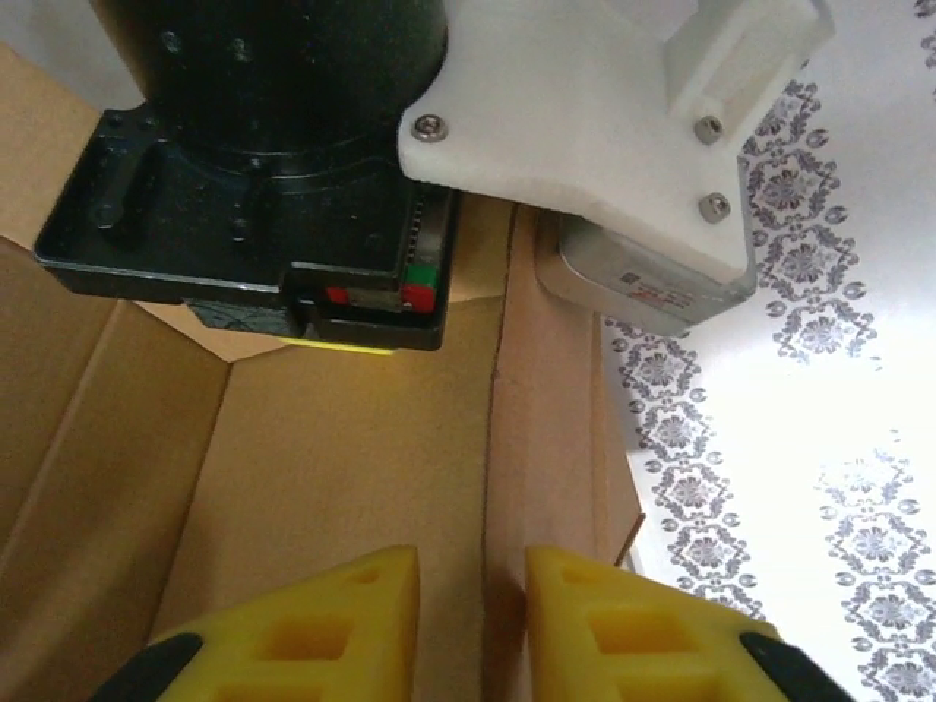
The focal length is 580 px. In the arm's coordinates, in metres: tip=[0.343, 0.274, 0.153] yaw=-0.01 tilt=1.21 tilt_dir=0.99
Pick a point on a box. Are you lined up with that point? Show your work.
Box: pixel (190, 467)
Where the gripper would land if it went straight down: (77, 601)
Offset right in the image ≈ 0.023 m
Offset up in the image ≈ 0.043 m
Image right, in the arm's axes = (cos(yaw), sin(yaw)) = (cos(-0.01), sin(-0.01)) = (1.000, -0.010)
Image up, in the arm's axes = (-sin(yaw), cos(yaw)) = (0.010, 1.000)
Move = offset right × image right + offset up × image up = 0.023 × (1.000, -0.010) + 0.043 × (0.010, 1.000) = (0.023, 0.043) m
Goal = tip + move = (0.343, 0.274) + (0.023, 0.043) = (0.366, 0.317) m
Length of the move = √(0.023² + 0.043²) = 0.049 m
Lined up (within 0.02 m)? 0.049 ≥ 0.02, so no
